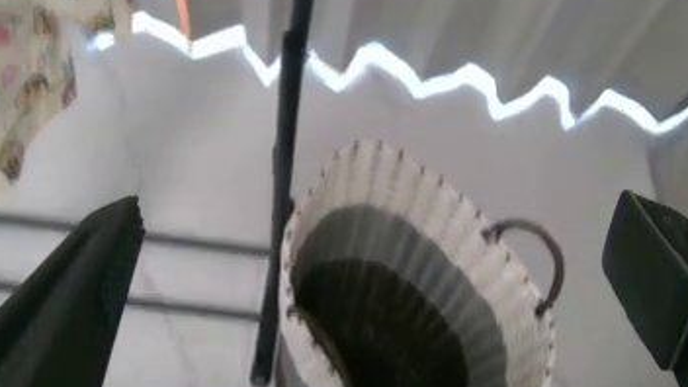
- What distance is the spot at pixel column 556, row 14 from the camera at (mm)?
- 1328mm
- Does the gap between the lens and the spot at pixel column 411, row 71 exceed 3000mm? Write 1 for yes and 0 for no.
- 0
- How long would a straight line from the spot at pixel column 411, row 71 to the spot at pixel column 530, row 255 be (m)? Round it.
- 0.50m
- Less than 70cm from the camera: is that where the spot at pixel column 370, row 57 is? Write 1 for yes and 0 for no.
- 0
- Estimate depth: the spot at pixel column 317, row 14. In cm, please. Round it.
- 137cm
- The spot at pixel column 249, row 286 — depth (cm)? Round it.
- 126cm
